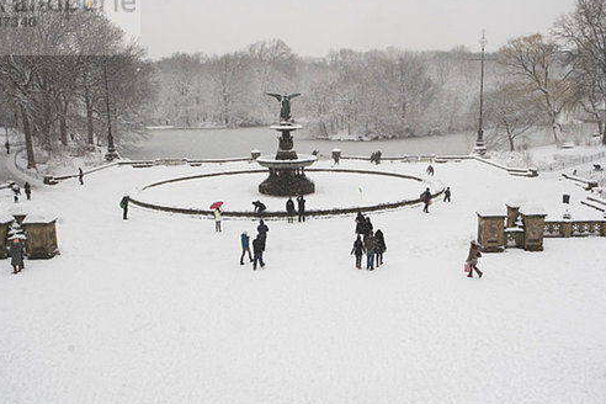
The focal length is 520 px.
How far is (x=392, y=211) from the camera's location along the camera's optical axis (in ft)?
71.6

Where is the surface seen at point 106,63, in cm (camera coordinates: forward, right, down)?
(4843, -1789, -1263)

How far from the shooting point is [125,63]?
52819 mm

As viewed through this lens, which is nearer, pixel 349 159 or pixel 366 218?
pixel 366 218

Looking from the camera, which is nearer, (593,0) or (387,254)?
(387,254)

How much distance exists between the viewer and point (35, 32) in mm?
37760

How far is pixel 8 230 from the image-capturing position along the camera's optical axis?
1688 centimetres

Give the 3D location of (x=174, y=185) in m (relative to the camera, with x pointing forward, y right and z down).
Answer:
(29.84, -7.28, -0.93)

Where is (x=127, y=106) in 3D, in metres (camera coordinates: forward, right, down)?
(55.15, -18.25, -9.93)

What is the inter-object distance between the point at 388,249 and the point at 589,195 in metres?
13.6

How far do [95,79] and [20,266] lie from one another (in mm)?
36273

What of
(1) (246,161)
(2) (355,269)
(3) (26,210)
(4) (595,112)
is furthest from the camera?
(4) (595,112)

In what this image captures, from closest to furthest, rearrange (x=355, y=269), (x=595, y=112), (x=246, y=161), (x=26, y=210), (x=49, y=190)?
(x=355, y=269) < (x=26, y=210) < (x=49, y=190) < (x=246, y=161) < (x=595, y=112)

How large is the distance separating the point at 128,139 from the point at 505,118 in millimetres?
39604

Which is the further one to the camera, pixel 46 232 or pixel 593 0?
pixel 593 0

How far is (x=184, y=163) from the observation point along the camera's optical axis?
134 feet

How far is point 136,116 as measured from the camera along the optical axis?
2313 inches

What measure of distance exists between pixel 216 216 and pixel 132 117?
4300 cm

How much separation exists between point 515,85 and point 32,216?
47.0 meters

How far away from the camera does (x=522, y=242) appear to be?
16.2 metres

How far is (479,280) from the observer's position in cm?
1343

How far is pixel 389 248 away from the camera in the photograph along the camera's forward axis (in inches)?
658

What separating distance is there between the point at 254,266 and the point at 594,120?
54.5 m
